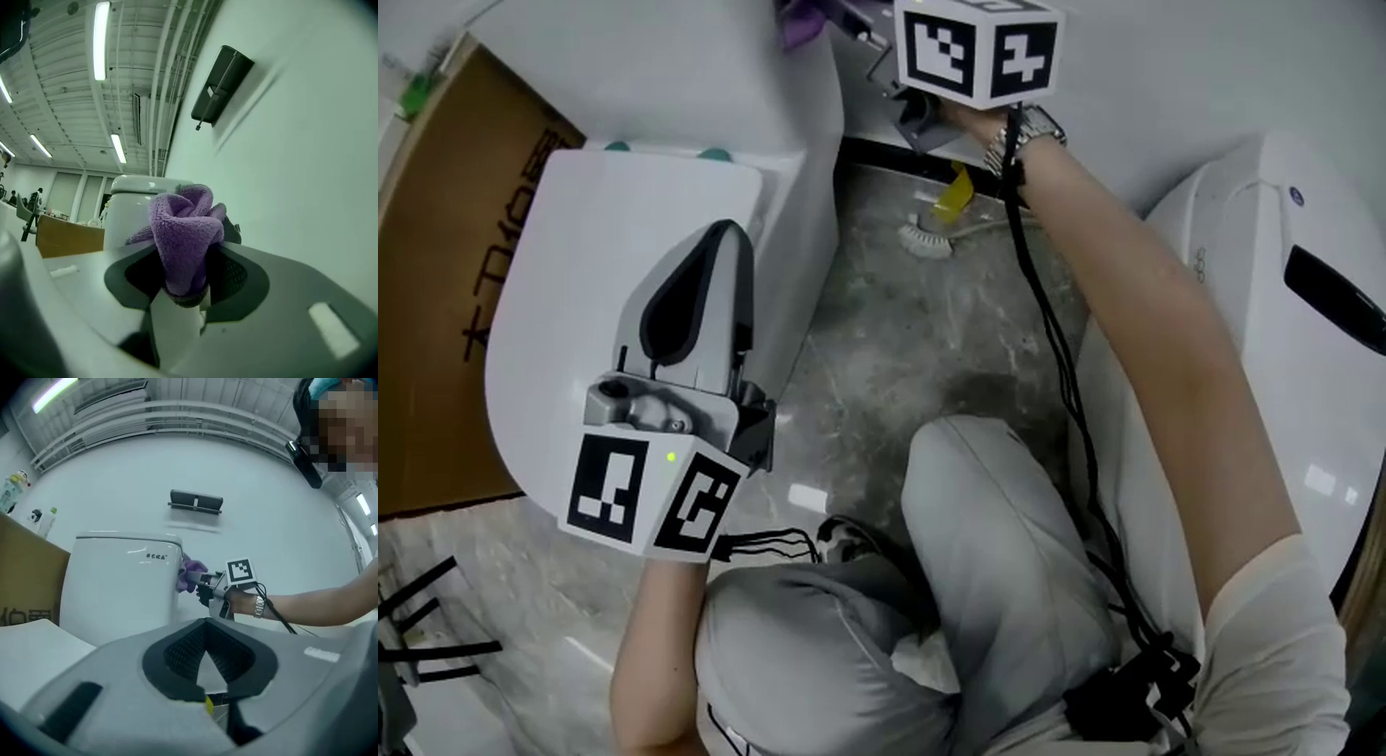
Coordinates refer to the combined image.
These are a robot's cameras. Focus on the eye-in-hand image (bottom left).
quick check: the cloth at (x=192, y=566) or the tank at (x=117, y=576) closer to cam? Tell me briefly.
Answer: The tank, it seems.
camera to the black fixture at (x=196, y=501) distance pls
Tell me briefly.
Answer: Around 53.2 cm.
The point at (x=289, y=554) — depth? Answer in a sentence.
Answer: It's 56.7 cm away.
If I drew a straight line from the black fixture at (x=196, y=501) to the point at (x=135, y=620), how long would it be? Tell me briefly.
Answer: Roughly 57.4 cm in a straight line.
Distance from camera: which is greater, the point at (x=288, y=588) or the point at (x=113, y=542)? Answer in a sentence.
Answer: The point at (x=288, y=588) is further.
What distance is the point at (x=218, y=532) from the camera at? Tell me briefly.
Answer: About 58.3 cm from the camera.
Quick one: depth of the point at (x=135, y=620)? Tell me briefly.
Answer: Estimated at 22.5 cm.
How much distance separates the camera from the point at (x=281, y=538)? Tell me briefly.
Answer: Depth: 59.3 cm.
